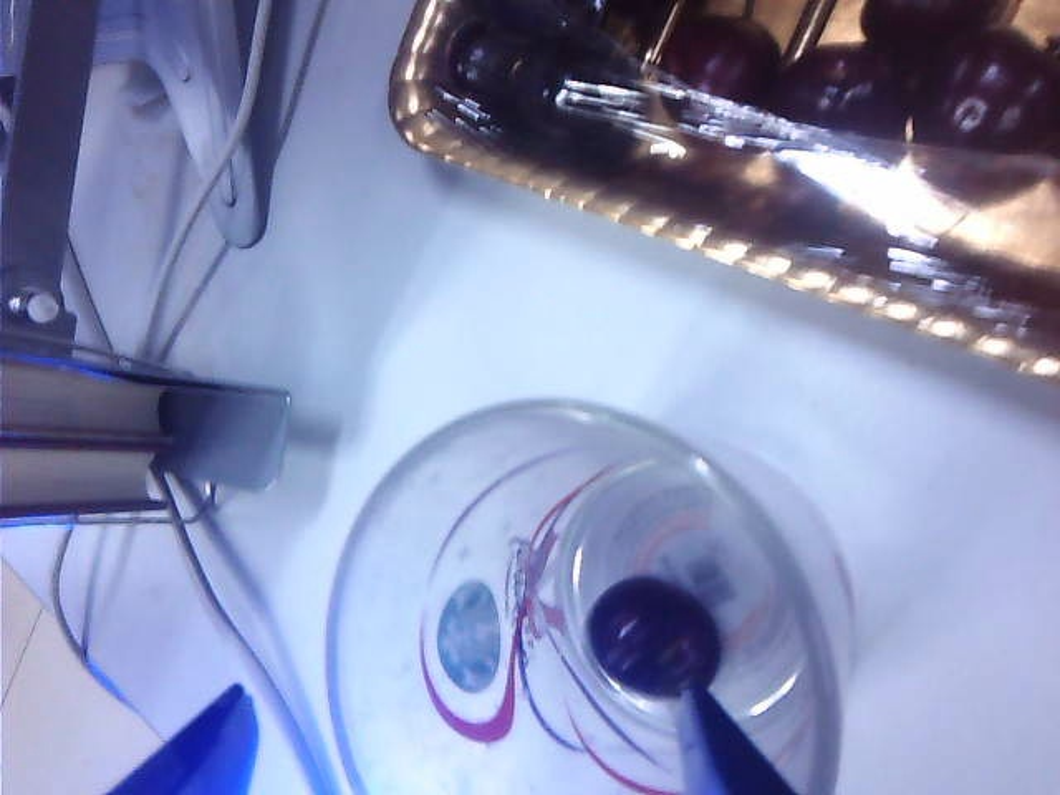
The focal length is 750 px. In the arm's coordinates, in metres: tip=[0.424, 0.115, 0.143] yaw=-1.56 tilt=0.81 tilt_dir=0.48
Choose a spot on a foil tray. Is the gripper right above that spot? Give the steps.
Foil tray: at (921, 298)
Going straight down, the gripper lands at: (669, 611)
Offset right in the picture ≈ 0.056 m
Offset up in the picture ≈ 0.066 m
Picture right, in the arm's axes = (cos(yaw), sin(yaw)) = (cos(-1.56), sin(-1.56)) = (0.011, -1.000)
Picture up, in the arm's axes = (-sin(yaw), cos(yaw)) = (1.000, 0.011)
Move = offset right * picture right + offset up * picture up = 0.056 * (0.011, -1.000) + 0.066 * (1.000, 0.011) = (0.067, -0.055) m
New position = tip + move = (0.424, 0.115) + (0.067, -0.055) = (0.491, 0.060) m
Length of the move = sqrt(0.067^2 + (-0.055)^2) = 0.087 m
Lined up (within 0.02 m)? 0.087 >= 0.02, so no
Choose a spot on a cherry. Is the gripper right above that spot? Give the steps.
Cherry: at (845, 86)
Going straight down, the gripper lands at: (669, 611)
Offset right in the picture ≈ 0.043 m
Offset up in the picture ≈ 0.113 m
Picture right, in the arm's axes = (cos(yaw), sin(yaw)) = (cos(-1.56), sin(-1.56)) = (0.011, -1.000)
Picture up, in the arm's axes = (-sin(yaw), cos(yaw)) = (1.000, 0.011)
Move = offset right * picture right + offset up * picture up = 0.043 * (0.011, -1.000) + 0.113 * (1.000, 0.011) = (0.113, -0.042) m
New position = tip + move = (0.424, 0.115) + (0.113, -0.042) = (0.537, 0.073) m
Length of the move = sqrt(0.113^2 + (-0.042)^2) = 0.121 m
Lined up (within 0.02 m)? 0.121 >= 0.02, so no
